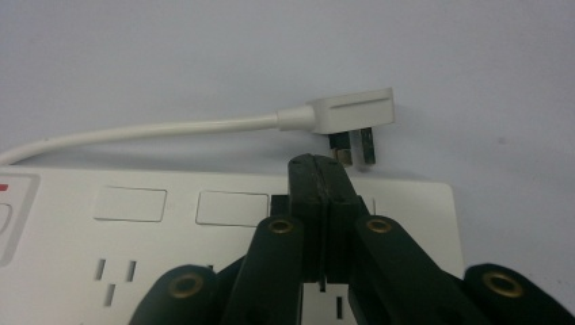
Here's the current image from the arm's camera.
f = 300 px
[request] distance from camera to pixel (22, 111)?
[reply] 6.8 in
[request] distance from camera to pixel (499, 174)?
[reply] 5.9 in
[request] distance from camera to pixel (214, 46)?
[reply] 7.3 in
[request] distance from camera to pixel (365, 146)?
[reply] 5.8 in
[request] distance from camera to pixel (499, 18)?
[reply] 7.3 in
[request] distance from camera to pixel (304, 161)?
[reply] 3.9 in
